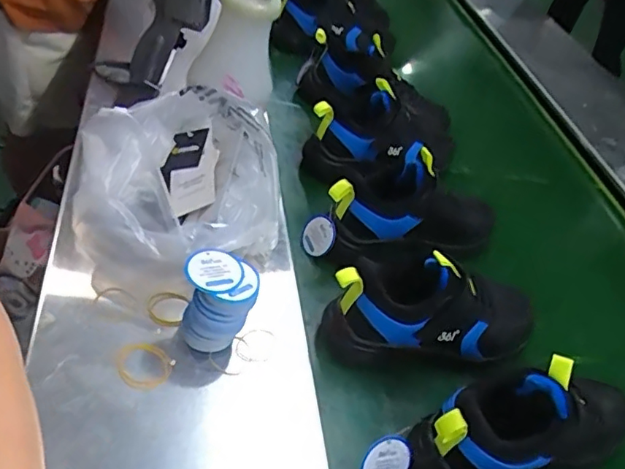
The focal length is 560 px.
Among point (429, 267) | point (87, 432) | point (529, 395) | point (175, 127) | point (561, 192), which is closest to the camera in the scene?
point (87, 432)

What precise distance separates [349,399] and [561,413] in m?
0.185

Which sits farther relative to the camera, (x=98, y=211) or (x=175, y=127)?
(x=175, y=127)

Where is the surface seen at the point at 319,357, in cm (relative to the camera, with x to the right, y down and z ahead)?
(0.7, 12.1, 54.6)

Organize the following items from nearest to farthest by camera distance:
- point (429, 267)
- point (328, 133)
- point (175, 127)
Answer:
point (429, 267) < point (175, 127) < point (328, 133)

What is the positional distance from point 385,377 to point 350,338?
5.1 centimetres

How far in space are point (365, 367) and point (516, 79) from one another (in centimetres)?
71.6

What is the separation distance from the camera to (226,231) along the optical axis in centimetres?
52.3

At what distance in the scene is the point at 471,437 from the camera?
435 mm

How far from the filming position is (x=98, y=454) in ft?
1.340

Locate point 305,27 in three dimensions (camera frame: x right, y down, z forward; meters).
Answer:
(-0.011, -0.335, 0.902)

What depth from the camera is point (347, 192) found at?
60.3 cm

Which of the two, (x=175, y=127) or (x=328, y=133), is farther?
(x=328, y=133)

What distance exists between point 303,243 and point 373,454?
263mm

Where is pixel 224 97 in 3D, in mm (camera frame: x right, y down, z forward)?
(-94, -146, 593)

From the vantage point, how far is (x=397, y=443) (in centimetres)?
46.7

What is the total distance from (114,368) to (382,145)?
0.458 meters

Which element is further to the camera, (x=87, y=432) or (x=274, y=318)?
(x=274, y=318)

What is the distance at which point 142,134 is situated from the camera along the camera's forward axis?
52.4cm

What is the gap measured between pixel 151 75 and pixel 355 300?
0.420m

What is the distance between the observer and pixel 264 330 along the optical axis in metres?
0.524

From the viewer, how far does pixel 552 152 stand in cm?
101.7

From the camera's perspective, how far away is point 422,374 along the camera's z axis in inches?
21.55
